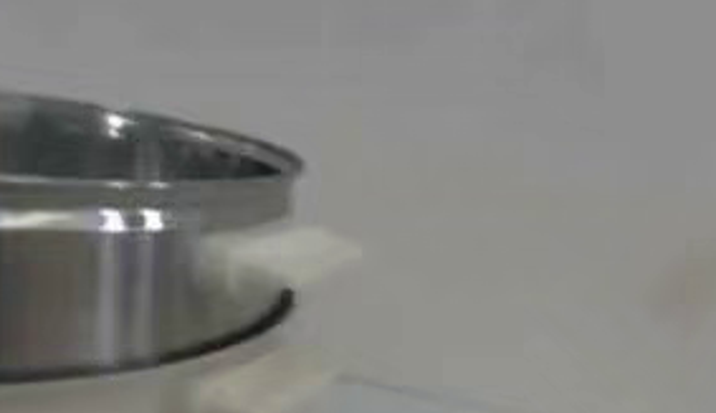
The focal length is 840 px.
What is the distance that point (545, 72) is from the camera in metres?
0.65

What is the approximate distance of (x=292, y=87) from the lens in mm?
721

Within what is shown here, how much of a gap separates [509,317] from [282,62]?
0.917ft

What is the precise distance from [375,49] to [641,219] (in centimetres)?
25.3

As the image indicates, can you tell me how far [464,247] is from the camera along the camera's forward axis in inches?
26.76

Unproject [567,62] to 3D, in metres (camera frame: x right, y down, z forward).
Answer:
(0.164, -0.113, 0.648)

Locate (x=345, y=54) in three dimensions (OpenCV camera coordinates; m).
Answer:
(-0.007, -0.121, 0.708)

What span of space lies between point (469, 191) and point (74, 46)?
354mm

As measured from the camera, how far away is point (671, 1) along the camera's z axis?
0.62 metres

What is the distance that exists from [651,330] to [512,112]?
207mm

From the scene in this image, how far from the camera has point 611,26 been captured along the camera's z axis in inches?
25.04

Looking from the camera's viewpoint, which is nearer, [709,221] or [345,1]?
[709,221]

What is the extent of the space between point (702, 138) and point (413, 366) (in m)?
0.30

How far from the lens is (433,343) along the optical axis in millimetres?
689

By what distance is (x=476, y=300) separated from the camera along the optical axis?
2.224 feet

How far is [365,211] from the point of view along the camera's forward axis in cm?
70.3

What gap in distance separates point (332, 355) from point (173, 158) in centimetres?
25.7

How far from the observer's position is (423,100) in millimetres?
689

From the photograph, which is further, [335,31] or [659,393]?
[335,31]

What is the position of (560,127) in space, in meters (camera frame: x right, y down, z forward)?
(0.160, -0.063, 0.652)
